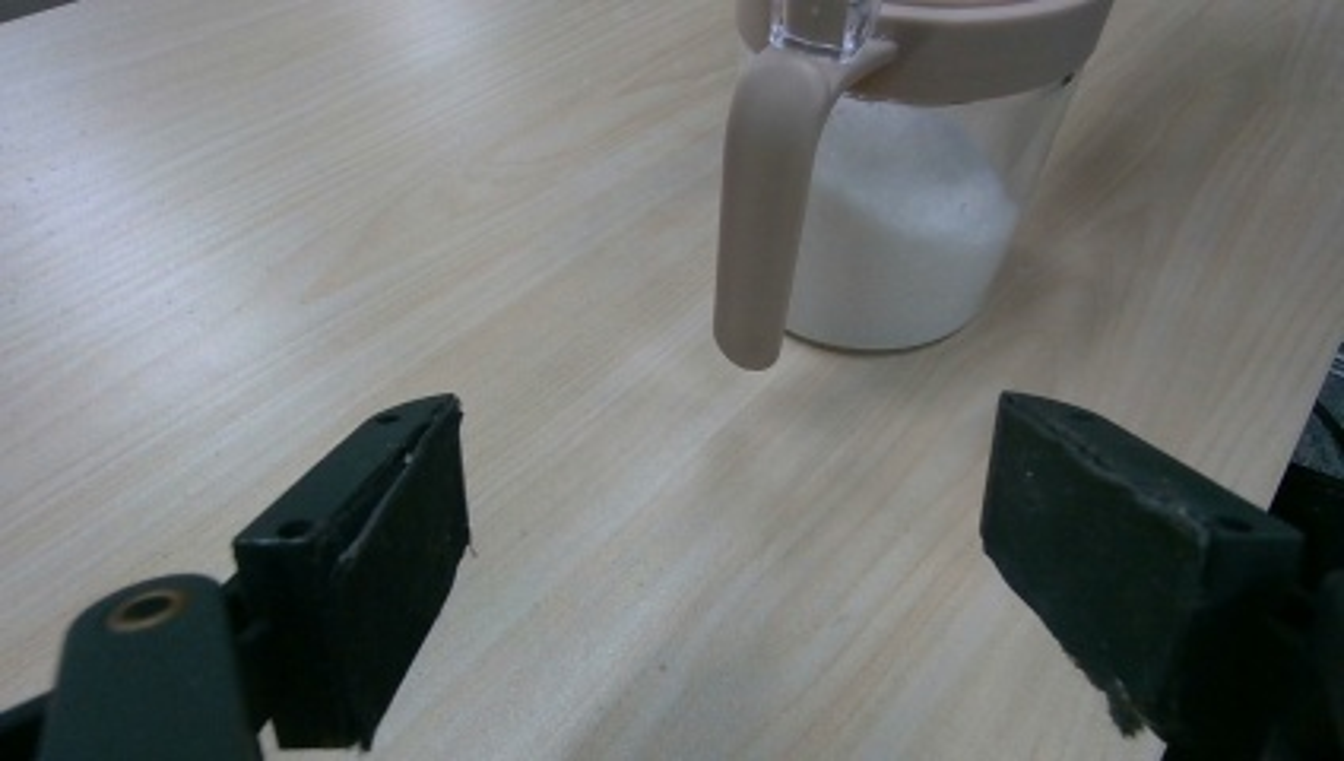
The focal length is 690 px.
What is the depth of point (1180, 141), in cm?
26.6
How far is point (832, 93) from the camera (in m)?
0.122
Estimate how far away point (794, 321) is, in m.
0.194
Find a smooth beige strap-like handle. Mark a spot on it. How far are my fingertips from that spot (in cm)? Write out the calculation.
Where the fingertips would meet: at (734, 420), depth: about 11.2 cm
Smooth beige strap-like handle: at (790, 87), depth: about 12.1 cm
Ahead = object depth - fingertip depth = 12.1 - 11.2 = 0.9 cm
Right of the fingertips: about 1.1 cm
Down from the fingertips: about -5.8 cm
Total distance = sqrt(ahead^2 + right^2 + down^2) = sqrt(0.9^2 + 1.1^2 + (-5.8)^2) = 6.0 cm
